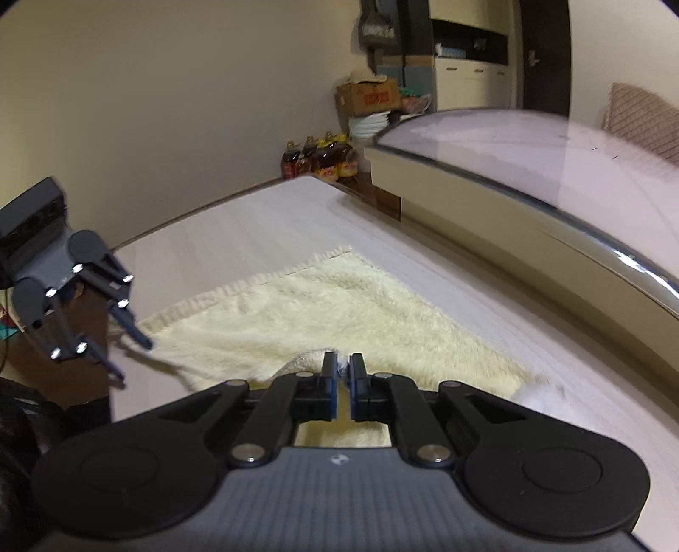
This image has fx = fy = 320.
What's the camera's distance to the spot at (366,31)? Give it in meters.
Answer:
1.76 m
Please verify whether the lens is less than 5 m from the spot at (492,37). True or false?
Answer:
True
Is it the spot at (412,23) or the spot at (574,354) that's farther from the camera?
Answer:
The spot at (412,23)
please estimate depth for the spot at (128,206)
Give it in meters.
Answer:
1.70 m
